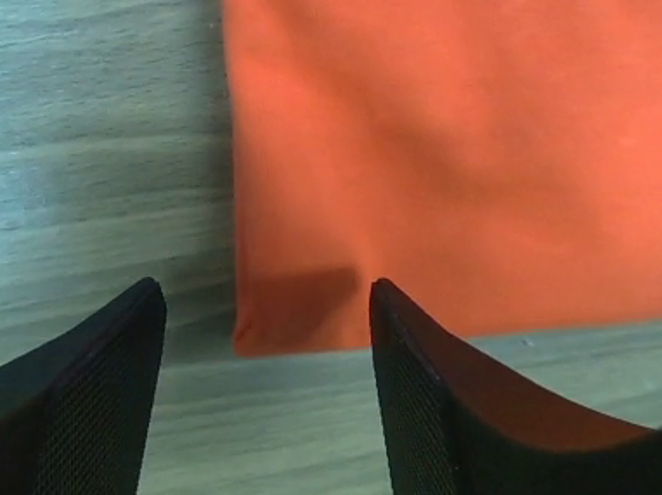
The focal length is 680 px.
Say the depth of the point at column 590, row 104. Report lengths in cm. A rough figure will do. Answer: 15 cm.
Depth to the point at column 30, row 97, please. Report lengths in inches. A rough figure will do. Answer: 5 in.
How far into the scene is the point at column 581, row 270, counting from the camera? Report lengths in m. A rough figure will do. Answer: 0.17 m.
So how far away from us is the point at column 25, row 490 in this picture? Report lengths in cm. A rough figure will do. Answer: 7 cm.
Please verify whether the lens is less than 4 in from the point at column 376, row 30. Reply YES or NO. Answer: NO.
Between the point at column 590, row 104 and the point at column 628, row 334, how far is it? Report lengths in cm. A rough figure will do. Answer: 8 cm.
